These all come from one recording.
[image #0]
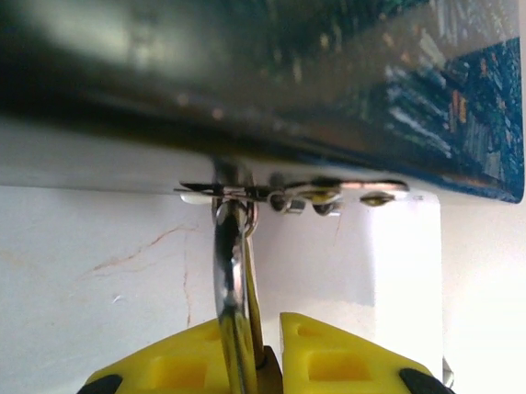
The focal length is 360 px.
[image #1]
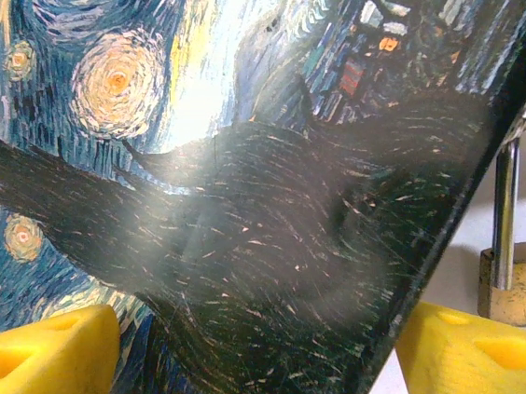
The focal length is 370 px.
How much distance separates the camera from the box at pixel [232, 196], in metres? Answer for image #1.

0.086

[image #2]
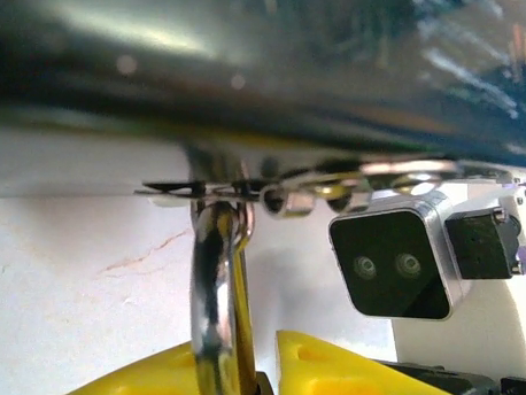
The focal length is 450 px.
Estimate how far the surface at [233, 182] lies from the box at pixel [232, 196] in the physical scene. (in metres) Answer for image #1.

0.003

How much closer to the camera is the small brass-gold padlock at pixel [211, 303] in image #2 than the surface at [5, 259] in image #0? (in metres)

0.026

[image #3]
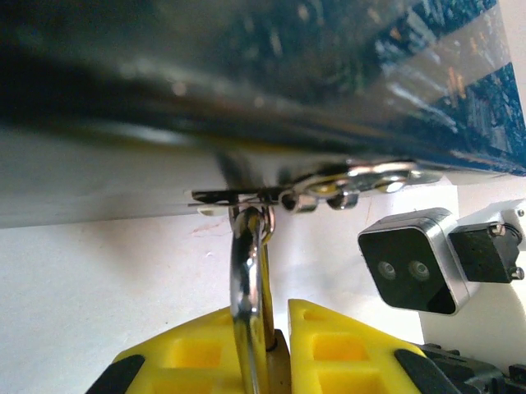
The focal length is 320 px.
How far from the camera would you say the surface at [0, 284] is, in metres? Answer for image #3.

0.089

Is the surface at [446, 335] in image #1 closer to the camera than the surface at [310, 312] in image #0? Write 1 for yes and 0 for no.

1

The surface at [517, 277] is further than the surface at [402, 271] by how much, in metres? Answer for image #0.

0.162

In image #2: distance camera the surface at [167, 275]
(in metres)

0.154

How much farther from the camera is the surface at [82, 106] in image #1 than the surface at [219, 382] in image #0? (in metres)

0.037

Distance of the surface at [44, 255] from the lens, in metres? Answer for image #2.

0.119

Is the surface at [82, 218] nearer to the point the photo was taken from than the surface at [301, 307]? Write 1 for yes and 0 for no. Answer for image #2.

1

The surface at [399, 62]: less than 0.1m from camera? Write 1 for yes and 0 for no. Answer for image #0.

1

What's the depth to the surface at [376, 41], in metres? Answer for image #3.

0.069

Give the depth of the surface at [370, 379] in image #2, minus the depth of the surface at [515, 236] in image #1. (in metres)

-0.072

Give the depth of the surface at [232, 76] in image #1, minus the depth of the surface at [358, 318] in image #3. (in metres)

-0.154

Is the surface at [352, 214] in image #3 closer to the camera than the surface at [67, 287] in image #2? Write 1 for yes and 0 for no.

0

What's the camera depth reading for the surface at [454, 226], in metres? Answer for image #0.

0.561

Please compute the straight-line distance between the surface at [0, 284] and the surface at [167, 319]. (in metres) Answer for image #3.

0.056

